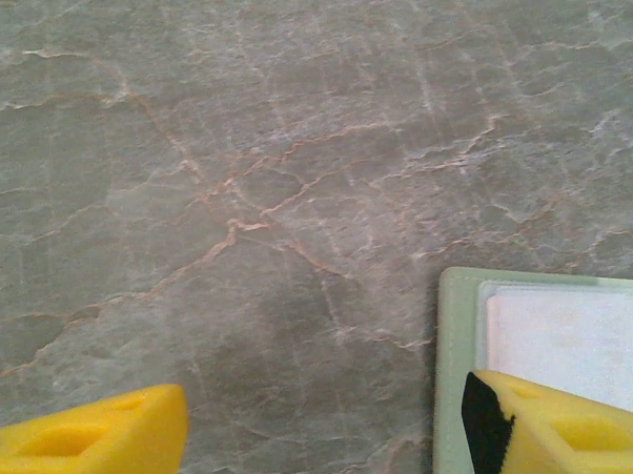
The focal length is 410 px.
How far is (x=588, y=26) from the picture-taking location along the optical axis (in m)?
0.166

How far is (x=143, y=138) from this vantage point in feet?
0.501

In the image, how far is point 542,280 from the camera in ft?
0.493

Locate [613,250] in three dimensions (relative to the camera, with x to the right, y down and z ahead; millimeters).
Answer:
(111, 5, 153)

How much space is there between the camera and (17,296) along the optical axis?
0.467 feet

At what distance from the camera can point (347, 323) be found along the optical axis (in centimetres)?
14.5

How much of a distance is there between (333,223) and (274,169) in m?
0.029

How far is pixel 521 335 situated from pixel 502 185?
55 mm

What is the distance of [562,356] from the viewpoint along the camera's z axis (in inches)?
5.63

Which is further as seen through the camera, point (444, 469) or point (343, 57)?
point (343, 57)

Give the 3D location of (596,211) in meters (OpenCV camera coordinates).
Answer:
(0.106, -0.010, 0.155)

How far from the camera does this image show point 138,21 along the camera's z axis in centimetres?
16.0

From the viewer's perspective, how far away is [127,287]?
0.144 meters

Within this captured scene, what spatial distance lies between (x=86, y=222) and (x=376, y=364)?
0.114 m

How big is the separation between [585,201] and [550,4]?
0.270 feet

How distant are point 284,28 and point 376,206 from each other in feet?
0.259

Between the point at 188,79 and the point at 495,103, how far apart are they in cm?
11.8

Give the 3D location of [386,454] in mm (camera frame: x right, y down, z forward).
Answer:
(24, 74, 139)

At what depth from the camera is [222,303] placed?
5.70 inches

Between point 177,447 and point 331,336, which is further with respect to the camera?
point 331,336

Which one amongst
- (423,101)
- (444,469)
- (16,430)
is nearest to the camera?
(16,430)

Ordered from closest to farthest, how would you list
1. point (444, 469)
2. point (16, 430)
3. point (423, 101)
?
1. point (16, 430)
2. point (444, 469)
3. point (423, 101)

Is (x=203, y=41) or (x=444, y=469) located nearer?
(x=444, y=469)
